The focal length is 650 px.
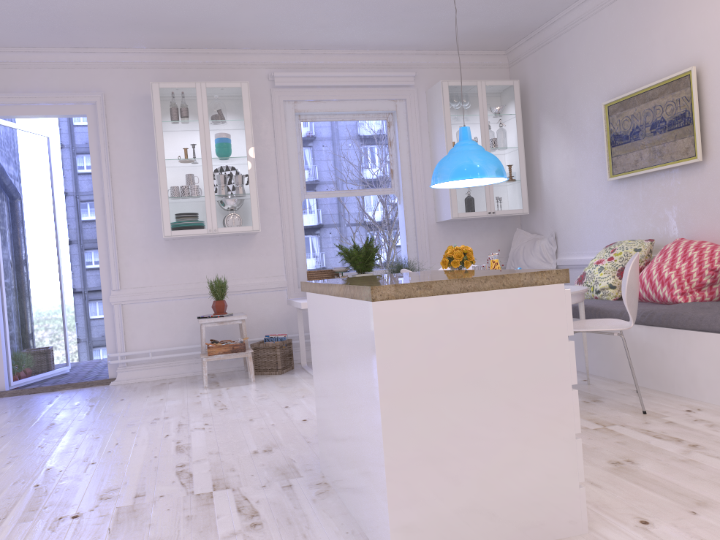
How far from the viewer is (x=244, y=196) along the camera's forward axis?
18.4 feet

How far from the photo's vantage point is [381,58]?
6.34 m

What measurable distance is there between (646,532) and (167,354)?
4.60m

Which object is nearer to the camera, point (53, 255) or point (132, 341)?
point (132, 341)

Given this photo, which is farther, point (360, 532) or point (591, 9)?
point (591, 9)

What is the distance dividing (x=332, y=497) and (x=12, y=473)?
69.0 inches

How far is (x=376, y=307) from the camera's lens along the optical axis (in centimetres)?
188

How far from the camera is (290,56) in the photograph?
6.10m

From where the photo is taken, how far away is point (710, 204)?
434 centimetres

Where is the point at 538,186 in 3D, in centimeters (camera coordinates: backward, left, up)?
(-637, -175, 82)

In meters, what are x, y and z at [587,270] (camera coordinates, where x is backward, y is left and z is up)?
(-4.96, -1.74, 0.00)

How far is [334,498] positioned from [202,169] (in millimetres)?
3681

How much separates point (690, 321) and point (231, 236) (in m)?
3.88

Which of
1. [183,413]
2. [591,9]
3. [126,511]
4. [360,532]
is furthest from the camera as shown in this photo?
[591,9]

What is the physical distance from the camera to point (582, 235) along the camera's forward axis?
226 inches

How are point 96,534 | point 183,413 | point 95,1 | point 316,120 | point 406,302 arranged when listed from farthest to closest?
point 316,120 → point 95,1 → point 183,413 → point 96,534 → point 406,302

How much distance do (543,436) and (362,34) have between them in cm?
464

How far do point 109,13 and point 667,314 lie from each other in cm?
443

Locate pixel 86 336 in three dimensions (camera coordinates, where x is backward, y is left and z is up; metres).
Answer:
(-8.75, 3.70, -0.90)

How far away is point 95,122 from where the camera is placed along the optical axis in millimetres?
5713

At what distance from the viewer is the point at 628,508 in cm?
222

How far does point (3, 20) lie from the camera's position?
4.86 m

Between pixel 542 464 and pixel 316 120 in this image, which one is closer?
pixel 542 464
